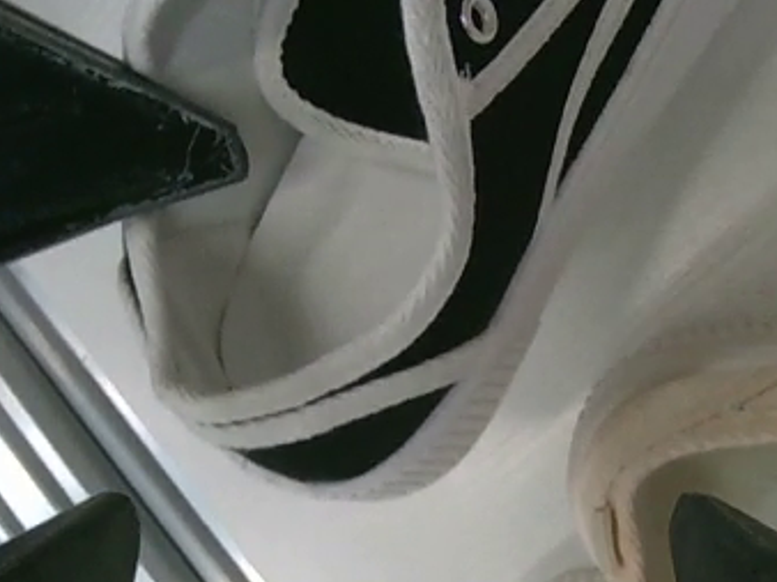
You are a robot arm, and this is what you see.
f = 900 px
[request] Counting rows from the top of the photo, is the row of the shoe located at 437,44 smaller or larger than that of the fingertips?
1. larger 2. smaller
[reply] 2
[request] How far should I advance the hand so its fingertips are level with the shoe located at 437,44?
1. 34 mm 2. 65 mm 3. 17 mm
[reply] 2
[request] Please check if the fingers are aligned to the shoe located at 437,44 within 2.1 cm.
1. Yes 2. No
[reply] 2
